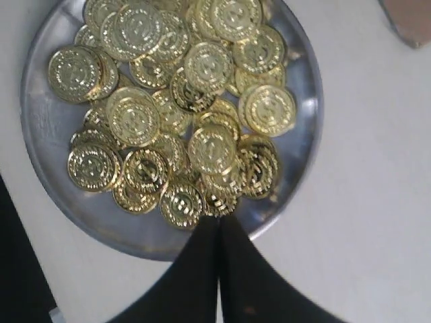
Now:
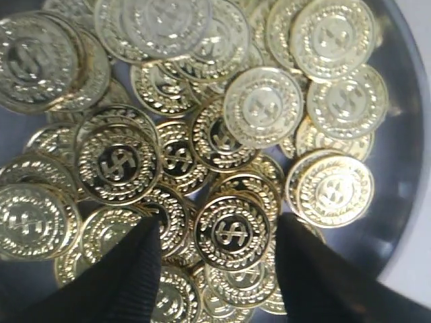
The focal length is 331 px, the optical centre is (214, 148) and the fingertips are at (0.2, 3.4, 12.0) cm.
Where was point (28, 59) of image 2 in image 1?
[73, 72]
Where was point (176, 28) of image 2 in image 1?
[146, 34]
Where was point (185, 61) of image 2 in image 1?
[156, 52]
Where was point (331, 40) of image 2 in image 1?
[235, 16]
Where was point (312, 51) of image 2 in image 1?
[226, 25]
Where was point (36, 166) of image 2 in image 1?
[90, 132]
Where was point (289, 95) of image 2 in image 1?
[221, 56]
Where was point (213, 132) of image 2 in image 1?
[184, 91]
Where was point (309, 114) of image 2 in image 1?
[237, 64]
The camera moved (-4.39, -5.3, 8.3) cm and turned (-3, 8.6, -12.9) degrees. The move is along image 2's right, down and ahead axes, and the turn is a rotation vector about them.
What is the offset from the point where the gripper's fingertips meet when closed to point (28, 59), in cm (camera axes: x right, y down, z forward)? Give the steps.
Same point in image 1: (73, 72)
Lens distortion: small
Corrected for the turn = (73, 72) rotated by (3, -8.6, 12.9) degrees = (33, 9)
Shift in y = 9 - 59 = -50 px
Pixels from centre = 9 - 148 = -139 px
Depth = (focal length × move down - pixels from centre × move ahead) / shift = (331 × (-5.3) - (-139) × 8.3) / (-50) = (-1754.3 - (-1153.7)) / (-50) = -600.6 / (-50) = 12.0 cm
Right of the camera = (x - centre x) × depth / focal length = (28 - 214) × 12.0 / 331 = -6.7 cm
Down from the camera = (y - centre y) × depth / focal length = (59 - 148) × 12.0 / 331 = -3.2 cm
From the fingertips = (right, down, depth) - fingertips = (-6.7, -3.2, 12.0) - (0.2, 3.4, 12.0) = (-6.9, -6.6, 0.0) cm
Between the fingers? no
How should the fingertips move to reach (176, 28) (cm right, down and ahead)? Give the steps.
Same point in image 1: (146, 34)
Lens distortion: small
Corrected for the turn = (146, 34) rotated by (3, -8.6, 12.9) degrees = (122, -9)
Shift in x = 122 - 176 = -54 px
Pixels from centre = 122 - 214 = -92 px
Depth = (focal length × move right - pixels from centre × move ahead) / shift = (331 × (-4.39) - (-92) × 8.3) / (-54) = (-1453.09 - (-763.6)) / (-54) = -689.49 / (-54) = 12.8 cm
Right of the camera = (x - centre x) × depth / focal length = (176 - 214) × 12.8 / 331 = -1.5 cm
Down from the camera = (y - centre y) × depth / focal length = (28 - 148) × 12.8 / 331 = -4.6 cm
From the fingertips = (right, down, depth) - fingertips = (-1.5, -4.6, 12.8) - (0.2, 3.4, 12.0) = (-1.7, -8.0, 0.8) cm
Between the fingers? no
